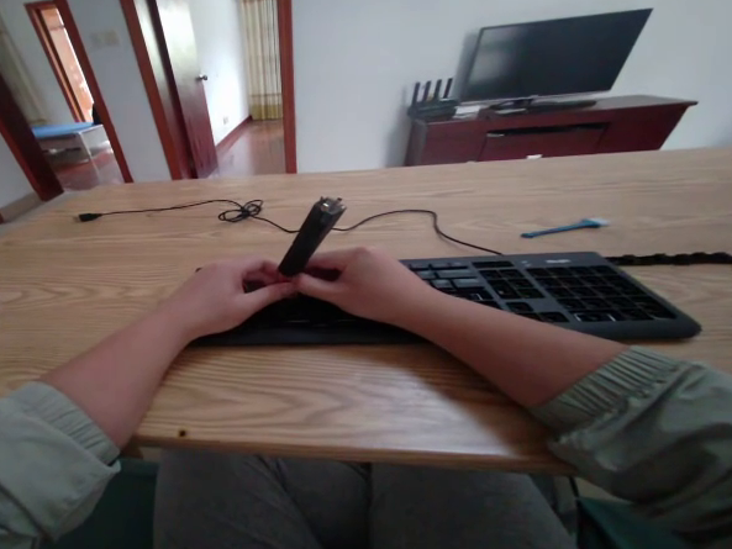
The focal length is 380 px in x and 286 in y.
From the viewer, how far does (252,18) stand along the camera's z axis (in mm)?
4798

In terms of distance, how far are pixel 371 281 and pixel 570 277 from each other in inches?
8.63

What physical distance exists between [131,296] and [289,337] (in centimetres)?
20.1

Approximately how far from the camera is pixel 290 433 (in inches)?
10.19

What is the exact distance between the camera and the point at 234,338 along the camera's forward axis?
0.328 m

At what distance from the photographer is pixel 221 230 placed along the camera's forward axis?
0.547 meters

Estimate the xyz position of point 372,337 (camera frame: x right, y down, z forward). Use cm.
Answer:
(0.3, 7.3, 35.2)

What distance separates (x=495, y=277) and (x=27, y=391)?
42.3 centimetres

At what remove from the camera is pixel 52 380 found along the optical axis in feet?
0.639

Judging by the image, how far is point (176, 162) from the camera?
2.416 metres

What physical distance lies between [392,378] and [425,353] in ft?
0.146

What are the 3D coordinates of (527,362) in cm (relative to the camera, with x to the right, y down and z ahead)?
(9.4, 7.3, 28.2)

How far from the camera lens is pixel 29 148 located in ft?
6.941

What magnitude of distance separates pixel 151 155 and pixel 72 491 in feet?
8.916

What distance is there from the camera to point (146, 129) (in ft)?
7.091

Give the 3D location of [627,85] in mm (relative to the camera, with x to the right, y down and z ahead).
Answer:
(1151, -1178, 2363)

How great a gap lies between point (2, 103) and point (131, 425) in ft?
11.211

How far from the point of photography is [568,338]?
28.9cm
